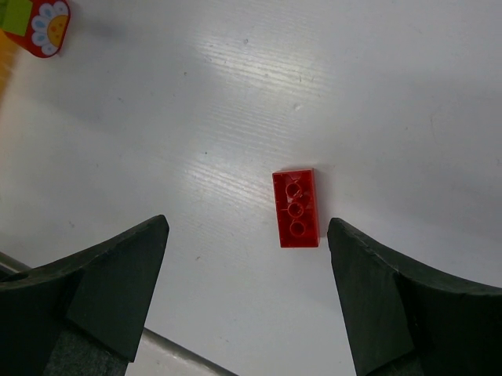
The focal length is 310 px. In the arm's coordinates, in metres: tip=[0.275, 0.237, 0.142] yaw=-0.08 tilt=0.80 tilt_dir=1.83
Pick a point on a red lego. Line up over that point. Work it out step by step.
Red lego: at (293, 186)
Where the gripper would land: (294, 192)
Offset right in the image ≈ -0.001 m
Offset up in the image ≈ 0.005 m
Image right, in the arm's axes = (cos(yaw), sin(yaw)) = (cos(-0.08), sin(-0.08)) = (0.997, -0.080)
Image up, in the arm's axes = (-sin(yaw), cos(yaw)) = (0.080, 0.997)
Move = offset right × image right + offset up × image up = -0.001 × (0.997, -0.080) + 0.005 × (0.080, 0.997) = (-0.001, 0.005) m
New position = tip + move = (0.275, 0.237) + (-0.001, 0.005) = (0.274, 0.242) m
Length of the move = √((-0.001)² + 0.005²) = 0.005 m
Already lined up (within 0.02 m)? 0.005 < 0.02, so yes
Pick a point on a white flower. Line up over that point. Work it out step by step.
White flower: at (49, 25)
Where the gripper would land: (294, 192)
Offset right in the image ≈ -0.240 m
Offset up in the image ≈ 0.153 m
Image right, in the arm's axes = (cos(yaw), sin(yaw)) = (cos(-0.08), sin(-0.08)) = (0.997, -0.080)
Image up, in the arm's axes = (-sin(yaw), cos(yaw)) = (0.080, 0.997)
Move = offset right × image right + offset up × image up = -0.240 × (0.997, -0.080) + 0.153 × (0.080, 0.997) = (-0.227, 0.172) m
New position = tip + move = (0.275, 0.237) + (-0.227, 0.172) = (0.048, 0.409) m
Length of the move = √((-0.227)² + 0.172²) = 0.285 m
Already lined up (within 0.02 m)? 0.285 ≥ 0.02, so no
